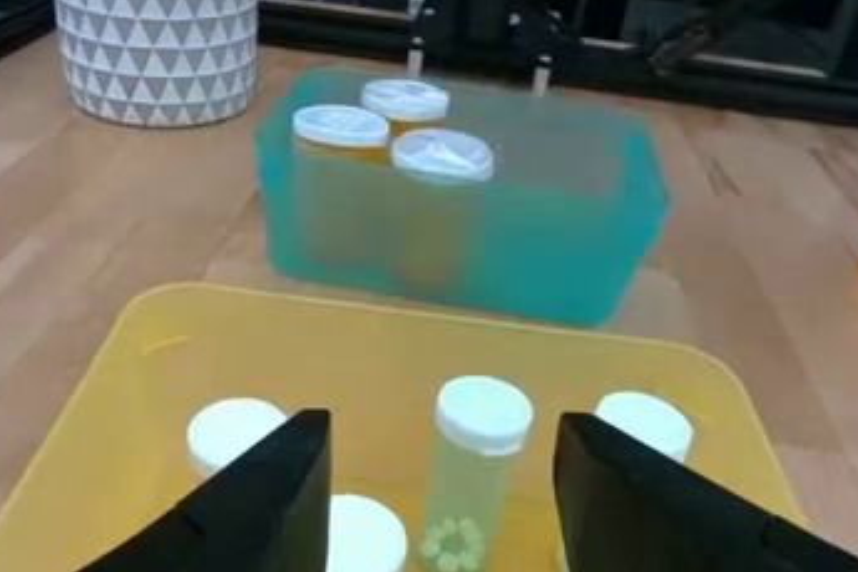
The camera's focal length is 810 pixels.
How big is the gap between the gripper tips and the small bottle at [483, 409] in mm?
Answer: 118mm
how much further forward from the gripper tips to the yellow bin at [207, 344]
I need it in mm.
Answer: 147mm
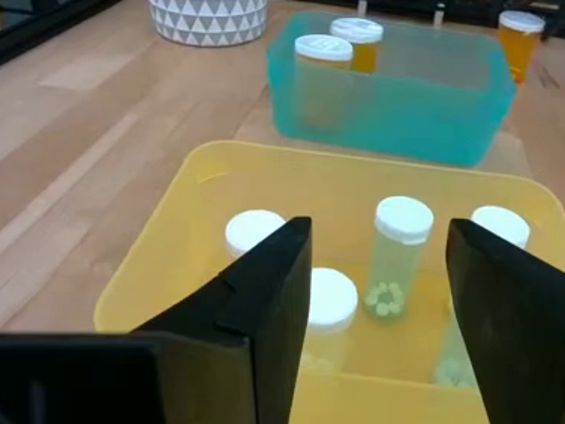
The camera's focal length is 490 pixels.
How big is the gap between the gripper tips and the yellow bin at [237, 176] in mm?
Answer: 166mm
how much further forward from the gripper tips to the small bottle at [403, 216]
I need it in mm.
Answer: 107mm
